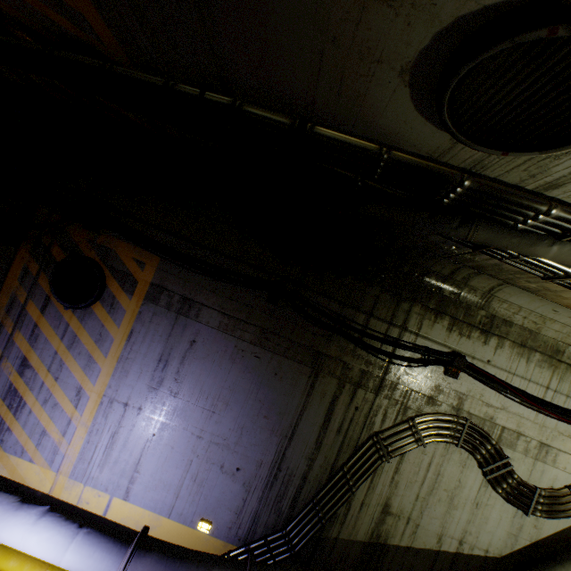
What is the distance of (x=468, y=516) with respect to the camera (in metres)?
4.42

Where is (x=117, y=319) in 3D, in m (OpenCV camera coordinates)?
(-2.61, 0.53, 4.43)

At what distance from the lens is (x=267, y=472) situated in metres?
4.40

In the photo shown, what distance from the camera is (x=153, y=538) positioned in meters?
3.50

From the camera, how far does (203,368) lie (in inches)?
174

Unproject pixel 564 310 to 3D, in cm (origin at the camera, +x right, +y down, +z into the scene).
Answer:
(410, 37, 420)

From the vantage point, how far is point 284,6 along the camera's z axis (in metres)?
1.44

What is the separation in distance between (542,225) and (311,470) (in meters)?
4.29

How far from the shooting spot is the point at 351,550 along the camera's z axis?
439 cm

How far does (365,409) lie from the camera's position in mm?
4441

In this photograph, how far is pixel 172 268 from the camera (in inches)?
175

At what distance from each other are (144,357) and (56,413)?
1590mm

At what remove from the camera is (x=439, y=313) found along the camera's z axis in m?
4.49

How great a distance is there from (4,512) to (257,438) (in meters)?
2.99

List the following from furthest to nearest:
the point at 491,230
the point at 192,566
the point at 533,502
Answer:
the point at 533,502
the point at 192,566
the point at 491,230

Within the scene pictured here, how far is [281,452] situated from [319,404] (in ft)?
3.10

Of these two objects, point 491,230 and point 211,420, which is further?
point 211,420

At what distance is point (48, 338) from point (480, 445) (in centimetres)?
685

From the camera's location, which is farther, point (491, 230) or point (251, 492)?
point (251, 492)

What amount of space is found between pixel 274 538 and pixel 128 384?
3209 millimetres

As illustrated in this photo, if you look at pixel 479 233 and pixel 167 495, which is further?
pixel 167 495

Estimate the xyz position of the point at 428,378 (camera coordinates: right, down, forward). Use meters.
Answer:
(2.24, 1.46, 4.46)

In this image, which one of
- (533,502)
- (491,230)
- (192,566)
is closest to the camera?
(491,230)
